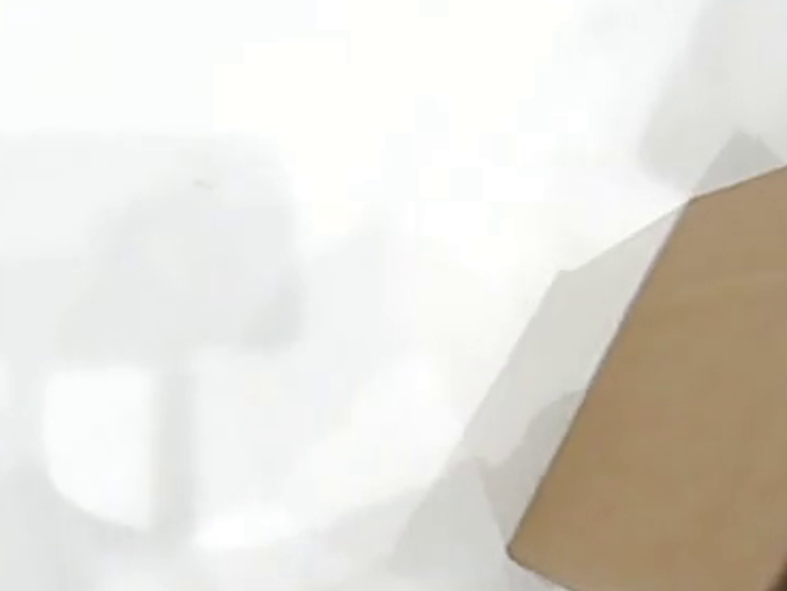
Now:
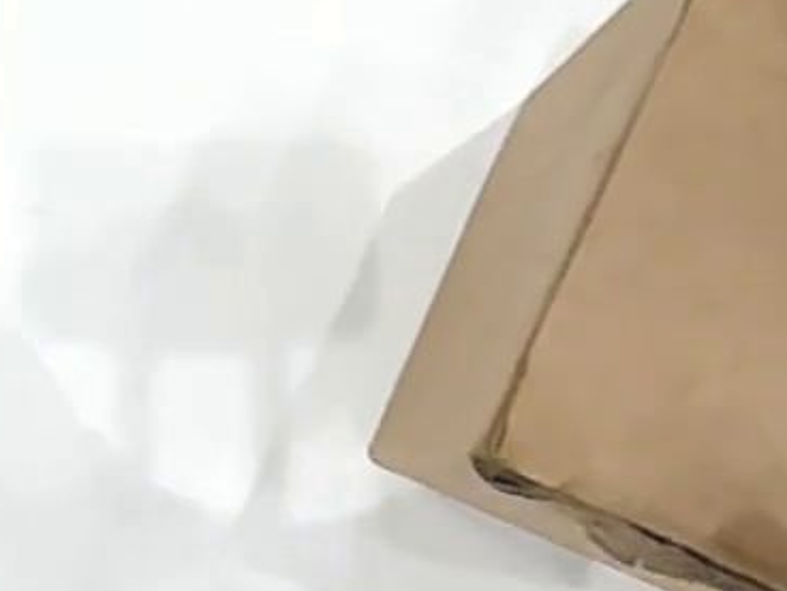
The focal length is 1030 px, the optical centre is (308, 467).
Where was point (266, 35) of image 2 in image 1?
[455, 35]
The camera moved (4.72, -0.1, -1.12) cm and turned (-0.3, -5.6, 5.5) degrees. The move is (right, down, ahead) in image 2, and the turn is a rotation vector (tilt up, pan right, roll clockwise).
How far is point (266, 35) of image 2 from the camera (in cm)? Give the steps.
Match in image 1: (455, 35)
Lens distortion: small
With the camera's turn undone = (455, 35) rotated by (0.3, 5.6, -5.5) degrees = (516, 4)
Parallax in x = 516 − 266 = 250 px
Pixels from centre = 516 − 308 = 208 px
Depth = (focal length × move right − pixels from centre × move ahead) / parallax = (1030 × 4.72 − 208 × (-1.12)) / 250 = (4861.6 − (-232.96)) / 250 = 5094.56 / 250 = 20.4 cm
